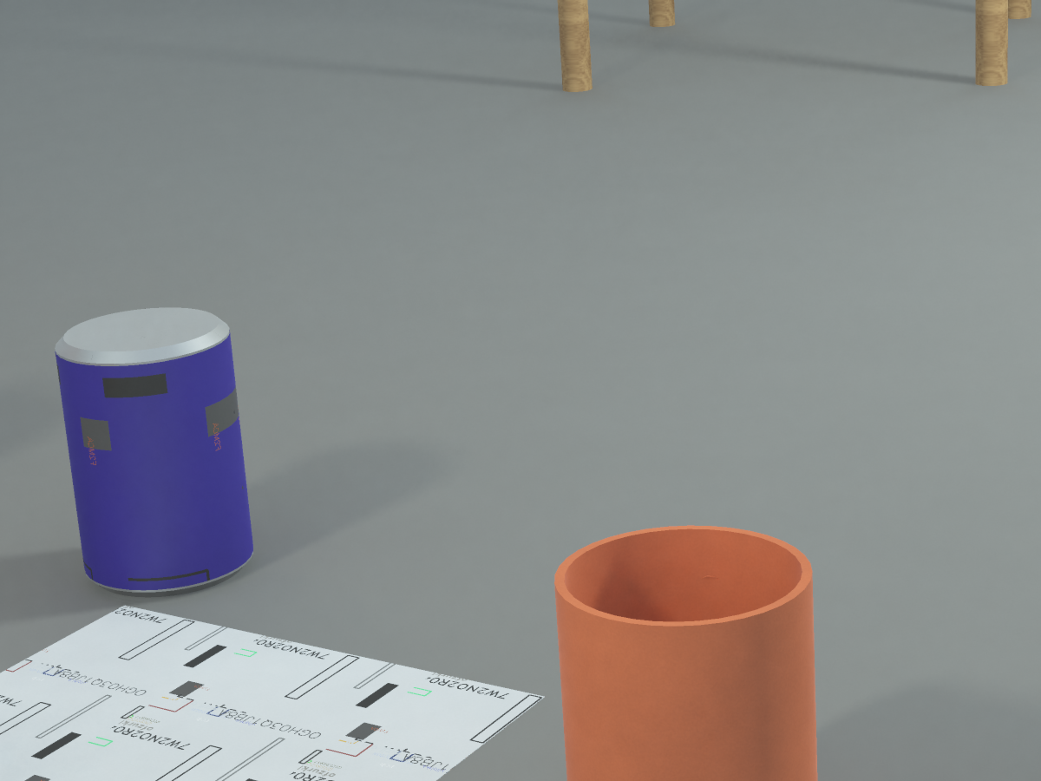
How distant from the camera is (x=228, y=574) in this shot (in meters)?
0.940

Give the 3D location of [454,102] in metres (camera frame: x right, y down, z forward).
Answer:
(-0.061, -0.266, 2.016)

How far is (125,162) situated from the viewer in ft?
6.053

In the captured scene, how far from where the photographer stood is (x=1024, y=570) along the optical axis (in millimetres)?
900

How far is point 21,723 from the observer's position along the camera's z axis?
2.700 feet

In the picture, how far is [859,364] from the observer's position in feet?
3.877

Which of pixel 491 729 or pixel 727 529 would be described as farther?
pixel 491 729

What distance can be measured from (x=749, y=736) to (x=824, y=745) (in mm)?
139

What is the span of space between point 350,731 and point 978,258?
706 mm

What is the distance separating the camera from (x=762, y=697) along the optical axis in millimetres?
633

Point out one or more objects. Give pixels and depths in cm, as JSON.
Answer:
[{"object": "mug", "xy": [687, 672], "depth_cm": 62.5}]

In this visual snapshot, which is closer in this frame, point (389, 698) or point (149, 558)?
point (389, 698)

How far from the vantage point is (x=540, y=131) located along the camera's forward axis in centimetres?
185.9

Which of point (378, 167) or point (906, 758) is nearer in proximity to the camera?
point (906, 758)

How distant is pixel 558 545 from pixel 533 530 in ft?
0.073

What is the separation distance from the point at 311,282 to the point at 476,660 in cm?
61.1

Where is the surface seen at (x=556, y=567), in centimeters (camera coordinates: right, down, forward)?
(1.5, 7.6, 93.6)

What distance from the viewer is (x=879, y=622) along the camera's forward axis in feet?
2.824
